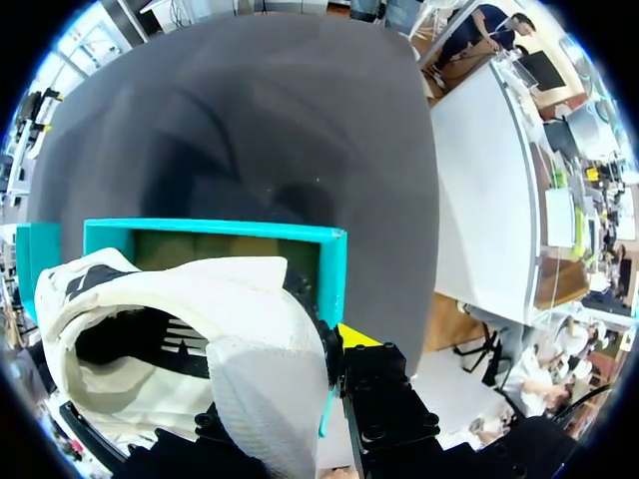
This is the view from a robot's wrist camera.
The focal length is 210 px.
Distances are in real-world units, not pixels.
Question: Point 334,215 from point 258,76, distance?
Answer: 33.2 cm

Question: How far back from the lens is point 229,214?
Answer: 32.3 cm

Question: Point 258,76 is it farther from camera than point 430,341?
Answer: No

Question: Point 376,201 is less than 25 cm from camera, true?
Answer: No

Question: Are the camera and point 367,204 separated by more than 20 cm?
Answer: Yes

Question: how far away is point 293,181 from the camera in this shot
Answer: 33.5 cm

Question: Point 334,215 is how far from the camera?
Answer: 34.6 cm

